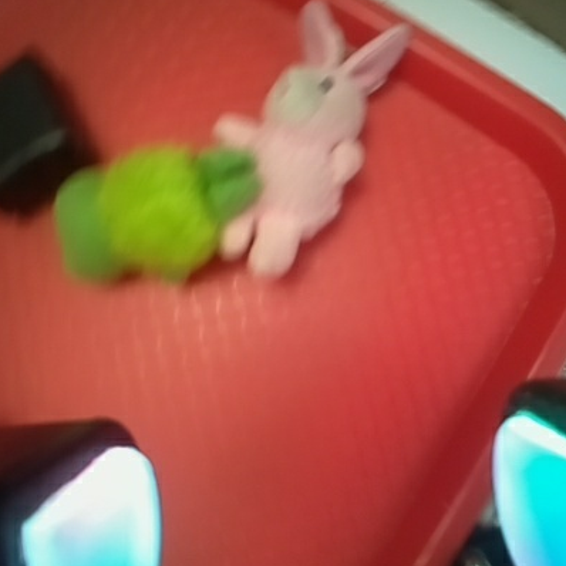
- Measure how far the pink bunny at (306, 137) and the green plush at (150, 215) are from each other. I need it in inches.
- Around 2.2 inches, point to point.
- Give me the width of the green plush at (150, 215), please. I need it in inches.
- Around 1.6 inches, I'd say.
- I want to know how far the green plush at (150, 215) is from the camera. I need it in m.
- Roughly 0.143 meters from the viewpoint.
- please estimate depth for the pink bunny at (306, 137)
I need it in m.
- The pink bunny at (306, 137) sits about 0.155 meters away.
